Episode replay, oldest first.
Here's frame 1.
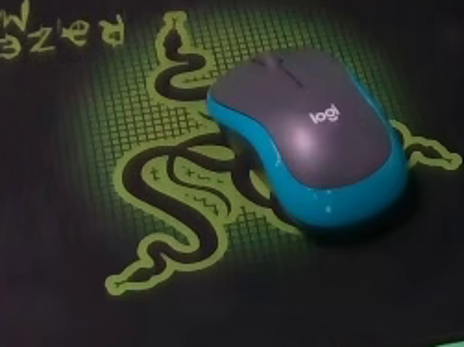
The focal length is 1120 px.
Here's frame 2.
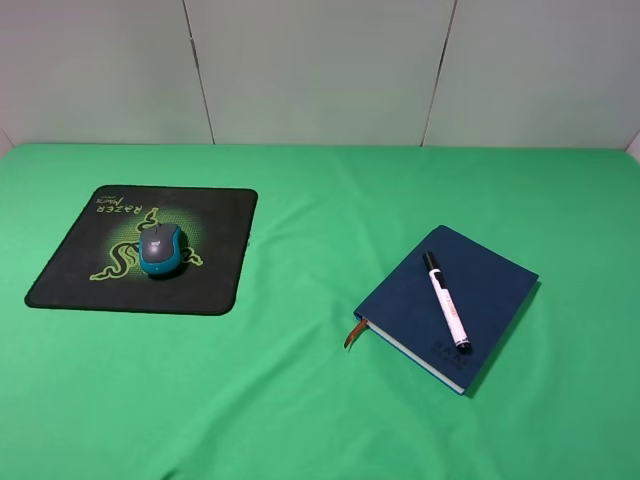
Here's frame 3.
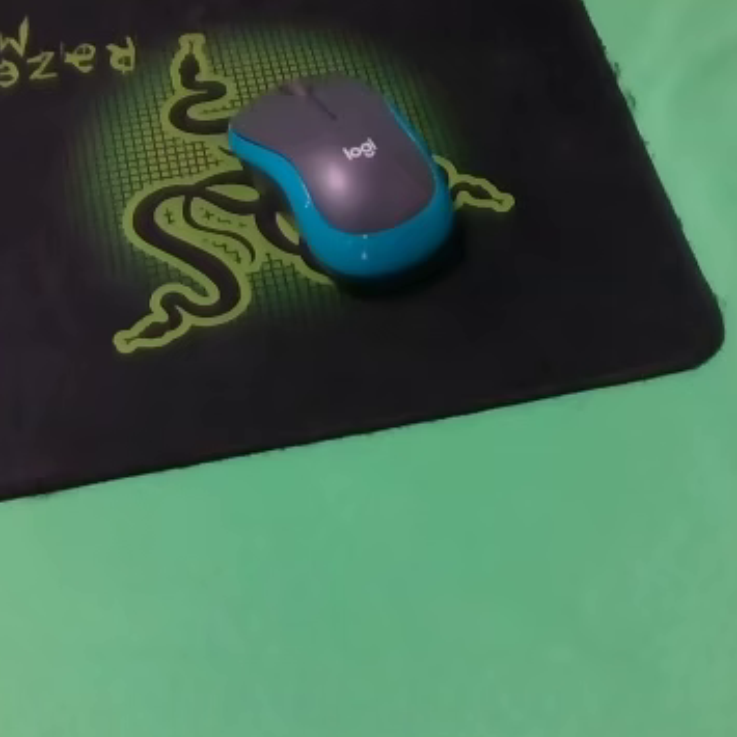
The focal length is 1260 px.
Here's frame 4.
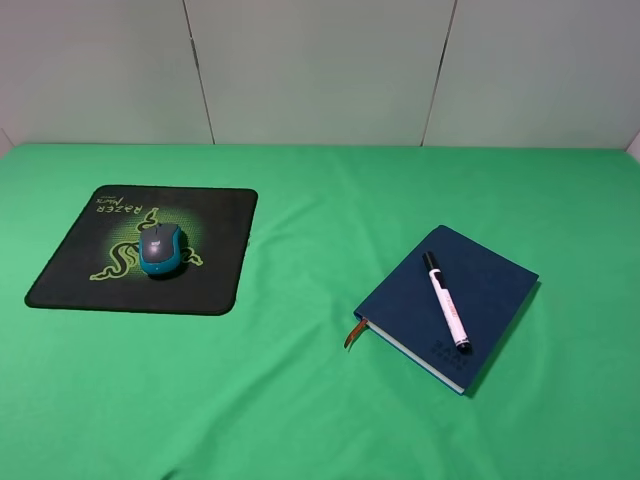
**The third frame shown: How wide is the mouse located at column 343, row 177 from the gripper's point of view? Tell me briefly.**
The estimated width of the mouse located at column 343, row 177 is 5.2 centimetres.

